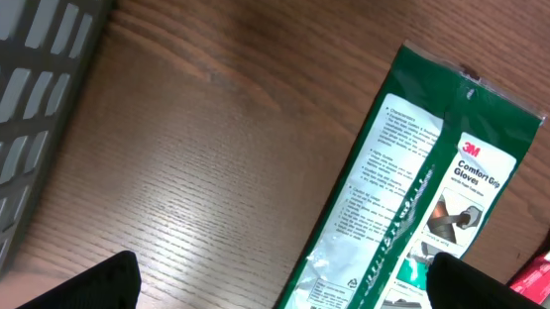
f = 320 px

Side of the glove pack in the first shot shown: right.
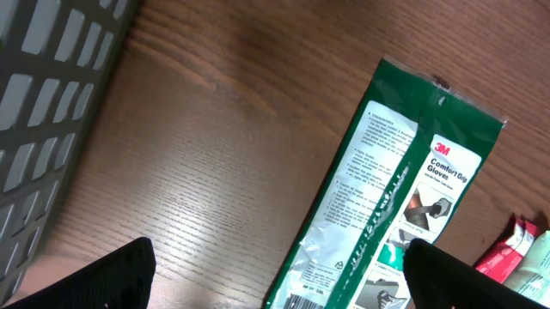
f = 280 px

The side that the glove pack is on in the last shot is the right.
